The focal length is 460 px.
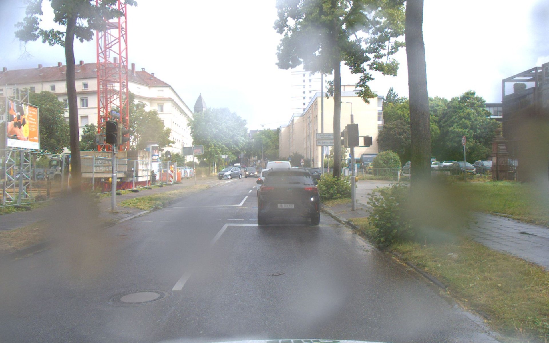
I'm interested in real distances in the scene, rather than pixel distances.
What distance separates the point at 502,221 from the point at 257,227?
20.4 feet

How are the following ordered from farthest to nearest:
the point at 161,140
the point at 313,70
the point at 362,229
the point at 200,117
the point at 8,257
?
1. the point at 200,117
2. the point at 161,140
3. the point at 313,70
4. the point at 362,229
5. the point at 8,257

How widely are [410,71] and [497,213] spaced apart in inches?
234

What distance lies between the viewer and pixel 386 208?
9.25 metres

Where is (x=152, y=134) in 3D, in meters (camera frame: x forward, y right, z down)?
(50.09, -13.68, -3.55)

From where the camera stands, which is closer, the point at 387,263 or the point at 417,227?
the point at 387,263

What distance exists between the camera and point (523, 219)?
1170cm

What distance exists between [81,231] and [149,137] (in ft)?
137

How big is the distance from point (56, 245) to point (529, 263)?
9.11 m

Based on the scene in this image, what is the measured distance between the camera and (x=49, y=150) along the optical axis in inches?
2033

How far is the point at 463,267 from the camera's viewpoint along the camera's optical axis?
668 cm

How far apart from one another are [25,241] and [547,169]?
25.0 m

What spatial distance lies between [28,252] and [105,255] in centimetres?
157

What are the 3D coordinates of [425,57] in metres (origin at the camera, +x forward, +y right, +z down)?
(9.30, 2.95, -2.13)

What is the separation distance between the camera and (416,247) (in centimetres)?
837

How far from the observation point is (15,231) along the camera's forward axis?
1080 cm

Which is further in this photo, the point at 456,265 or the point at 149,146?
the point at 149,146

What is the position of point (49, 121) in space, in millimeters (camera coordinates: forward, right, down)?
(51964, -25774, -5038)

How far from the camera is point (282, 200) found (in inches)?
486

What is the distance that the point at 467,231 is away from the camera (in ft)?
29.7

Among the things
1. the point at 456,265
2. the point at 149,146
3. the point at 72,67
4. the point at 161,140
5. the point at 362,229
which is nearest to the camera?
the point at 456,265

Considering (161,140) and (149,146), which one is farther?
(161,140)

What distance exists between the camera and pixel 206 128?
74.6 metres
